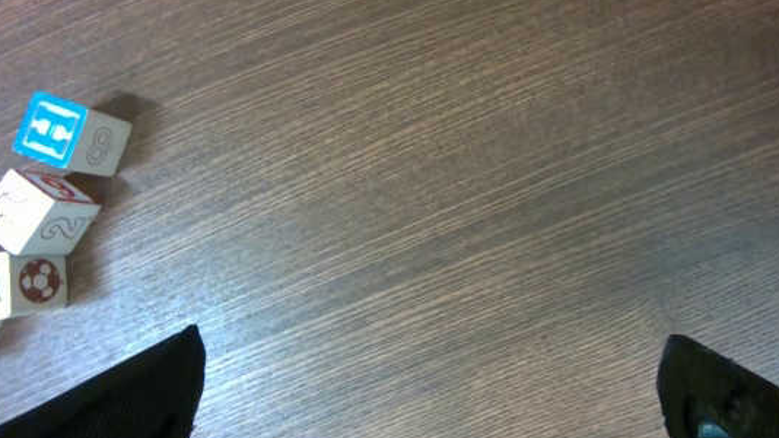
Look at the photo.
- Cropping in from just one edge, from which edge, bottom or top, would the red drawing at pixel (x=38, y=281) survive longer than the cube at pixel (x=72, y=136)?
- Top.
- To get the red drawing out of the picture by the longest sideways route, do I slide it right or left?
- Right.
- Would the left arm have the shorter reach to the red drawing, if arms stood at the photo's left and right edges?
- Yes.
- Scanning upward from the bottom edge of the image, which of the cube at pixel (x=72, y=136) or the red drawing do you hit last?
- The cube.
